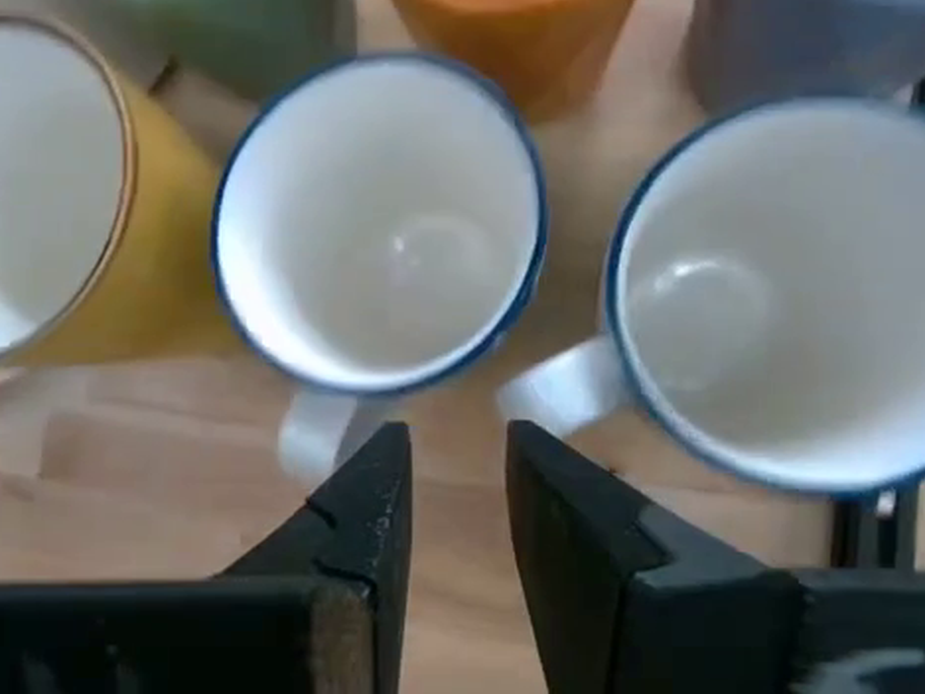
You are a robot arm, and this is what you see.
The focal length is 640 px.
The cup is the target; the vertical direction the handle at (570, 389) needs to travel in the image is up.
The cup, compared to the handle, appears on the left side in the image.
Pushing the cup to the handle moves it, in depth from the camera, closer
